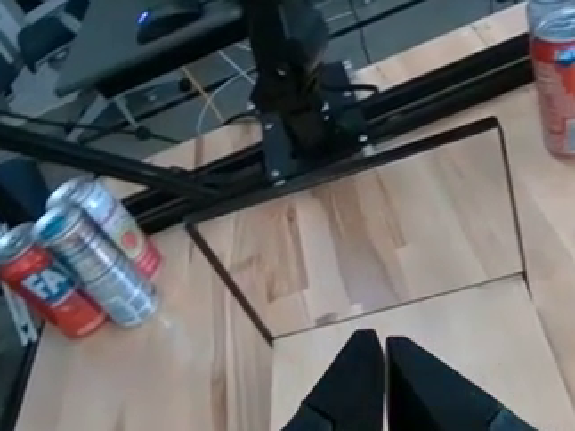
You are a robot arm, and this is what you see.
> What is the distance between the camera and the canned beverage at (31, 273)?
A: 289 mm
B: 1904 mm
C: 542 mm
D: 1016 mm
C
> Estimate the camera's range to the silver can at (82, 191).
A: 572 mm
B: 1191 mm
A
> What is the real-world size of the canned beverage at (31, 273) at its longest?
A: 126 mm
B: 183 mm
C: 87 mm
A
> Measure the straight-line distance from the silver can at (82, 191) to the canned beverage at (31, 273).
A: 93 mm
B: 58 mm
A
